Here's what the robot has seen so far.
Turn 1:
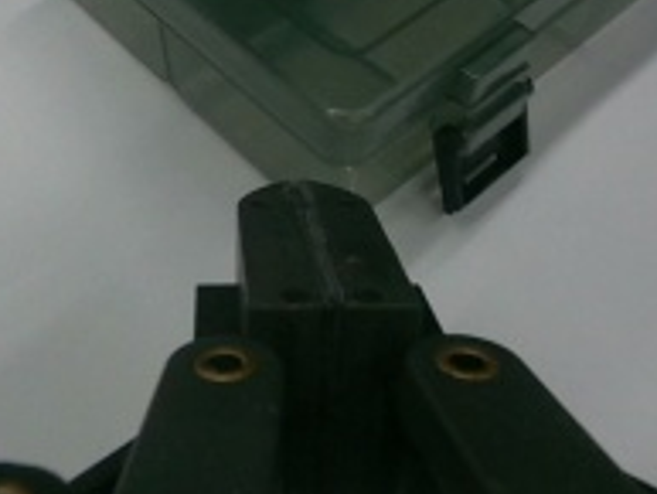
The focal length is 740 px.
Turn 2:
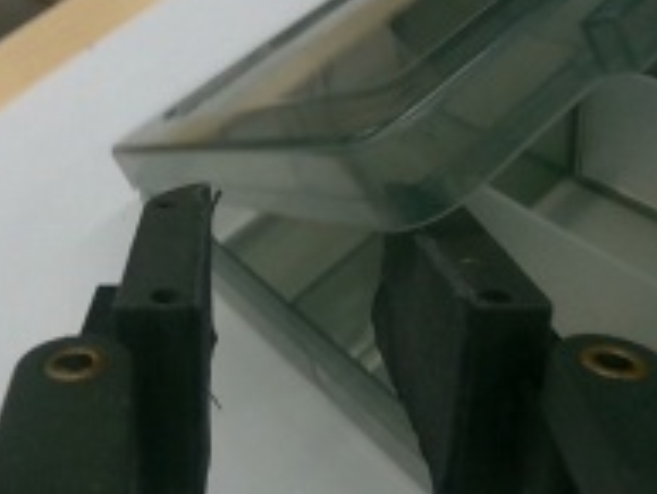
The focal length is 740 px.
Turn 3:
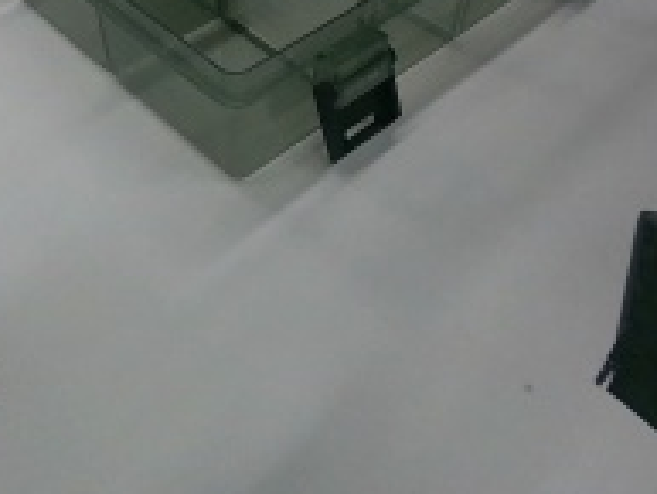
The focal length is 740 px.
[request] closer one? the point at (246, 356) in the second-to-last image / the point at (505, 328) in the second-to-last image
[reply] the point at (505, 328) in the second-to-last image
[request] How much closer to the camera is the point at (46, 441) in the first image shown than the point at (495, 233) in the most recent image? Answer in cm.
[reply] 5.9cm
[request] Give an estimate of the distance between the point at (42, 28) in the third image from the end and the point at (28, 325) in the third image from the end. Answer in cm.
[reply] 10.1cm
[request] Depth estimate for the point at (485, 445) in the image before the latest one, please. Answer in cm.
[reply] 8.3cm
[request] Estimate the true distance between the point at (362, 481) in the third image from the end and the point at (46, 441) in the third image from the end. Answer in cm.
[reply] 9.4cm
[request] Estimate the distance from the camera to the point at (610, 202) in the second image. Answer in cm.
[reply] 20.8cm
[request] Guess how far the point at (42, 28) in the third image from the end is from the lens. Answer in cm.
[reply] 21.5cm
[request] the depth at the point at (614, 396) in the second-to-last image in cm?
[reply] 6.8cm
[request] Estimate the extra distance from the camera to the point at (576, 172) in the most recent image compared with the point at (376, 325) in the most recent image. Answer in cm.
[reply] 3.7cm
